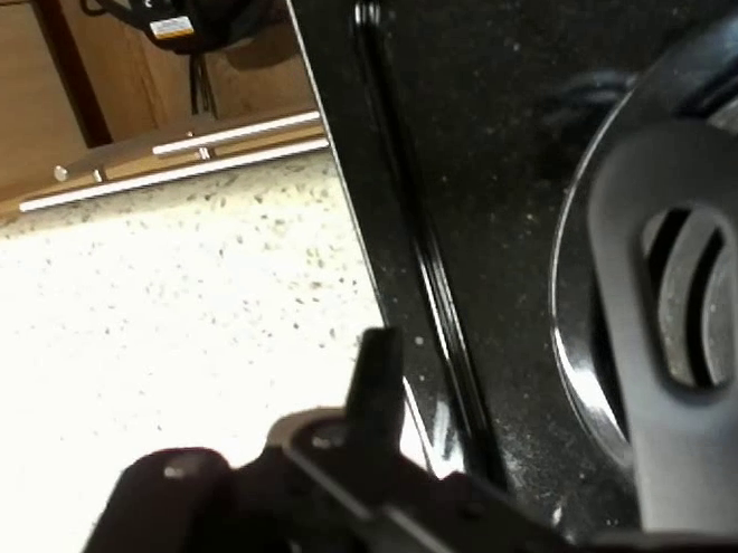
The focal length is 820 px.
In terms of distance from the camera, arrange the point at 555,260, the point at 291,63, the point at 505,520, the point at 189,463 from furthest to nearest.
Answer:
the point at 291,63
the point at 555,260
the point at 189,463
the point at 505,520

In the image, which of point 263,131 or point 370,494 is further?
point 263,131

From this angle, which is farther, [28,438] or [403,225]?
[28,438]

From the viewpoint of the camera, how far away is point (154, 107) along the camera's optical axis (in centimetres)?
123.3

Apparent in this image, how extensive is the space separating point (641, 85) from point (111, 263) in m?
0.23

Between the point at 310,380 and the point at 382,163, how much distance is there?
0.434 feet

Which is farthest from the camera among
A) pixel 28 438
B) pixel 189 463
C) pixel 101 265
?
pixel 28 438

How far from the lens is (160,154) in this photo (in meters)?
0.56

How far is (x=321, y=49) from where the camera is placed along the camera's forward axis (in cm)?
22.1

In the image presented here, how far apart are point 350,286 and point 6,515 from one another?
0.25 m

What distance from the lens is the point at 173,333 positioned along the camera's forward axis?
352mm

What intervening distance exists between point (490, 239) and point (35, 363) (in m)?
0.25

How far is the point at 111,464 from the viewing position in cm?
39.8

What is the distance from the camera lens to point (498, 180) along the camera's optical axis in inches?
8.79

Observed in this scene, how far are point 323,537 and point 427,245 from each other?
0.431 feet

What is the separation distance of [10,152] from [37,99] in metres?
0.09

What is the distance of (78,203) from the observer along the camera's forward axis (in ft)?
1.20

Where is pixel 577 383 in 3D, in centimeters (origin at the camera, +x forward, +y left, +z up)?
(23.5, -6.1, -3.2)

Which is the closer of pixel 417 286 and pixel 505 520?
pixel 505 520

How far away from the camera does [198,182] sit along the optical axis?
13.08 inches

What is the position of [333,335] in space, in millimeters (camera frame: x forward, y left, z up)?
(322, 13, -23)

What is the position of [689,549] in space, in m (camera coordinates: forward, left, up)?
(0.092, -0.037, -0.032)

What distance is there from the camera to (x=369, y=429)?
0.12m
